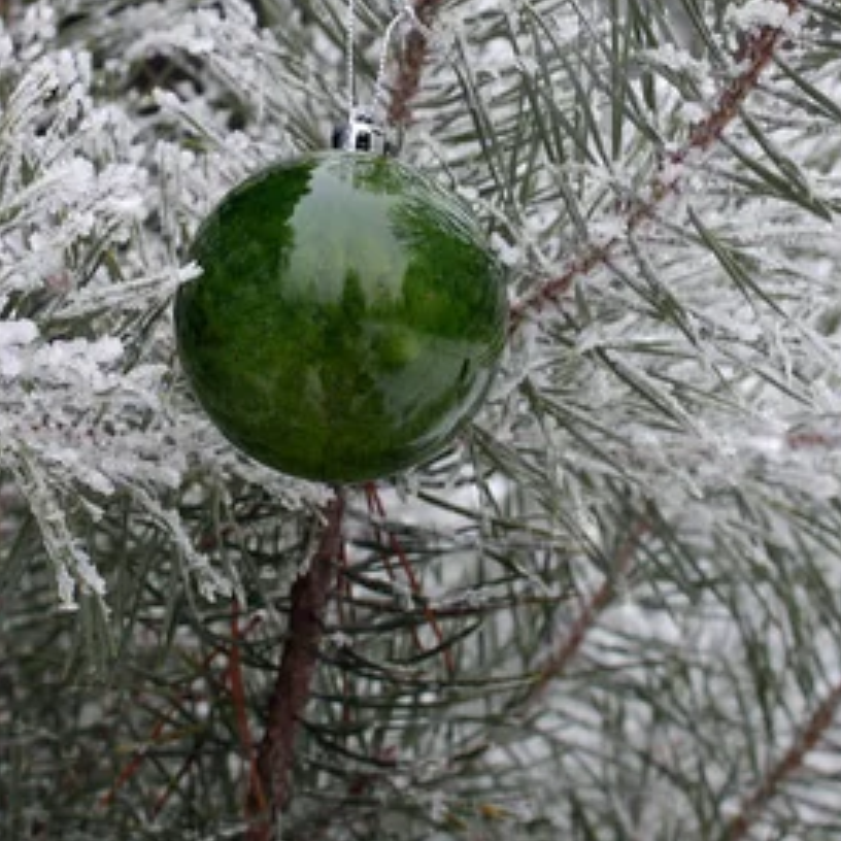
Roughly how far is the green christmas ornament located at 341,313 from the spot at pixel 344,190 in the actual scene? ~25 mm.
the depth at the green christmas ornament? ~484 mm.
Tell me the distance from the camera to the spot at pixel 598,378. ~556 mm.
